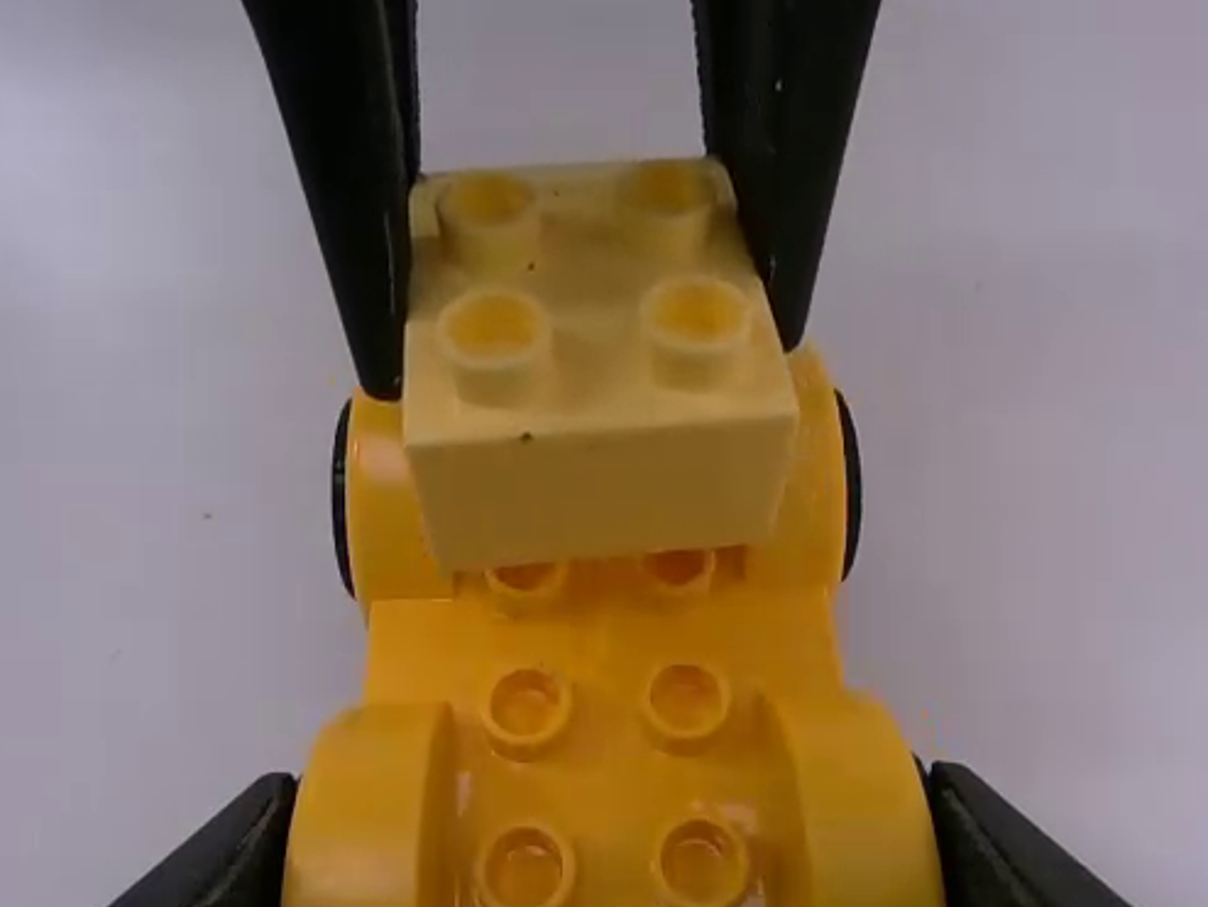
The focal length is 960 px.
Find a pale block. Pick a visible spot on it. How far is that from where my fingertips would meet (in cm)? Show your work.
Where the fingertips would meet: at (618, 827), depth ~ 9.5 cm
Pale block: at (600, 382), depth ~ 8.3 cm
Forward = object depth - fingertip depth = 8.3 - 9.5 = -1.2 cm
Right of the fingertips ~ -0.2 cm
Down from the fingertips ~ -4.3 cm
Straight-line distance = sqrt(forward**2 + right**2 + down**2) = sqrt((-1.2)**2 + (-0.2)**2 + (-4.3)**2) = 4.5 cm
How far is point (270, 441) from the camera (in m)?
0.142
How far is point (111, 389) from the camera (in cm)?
14.8
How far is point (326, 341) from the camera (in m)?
0.154
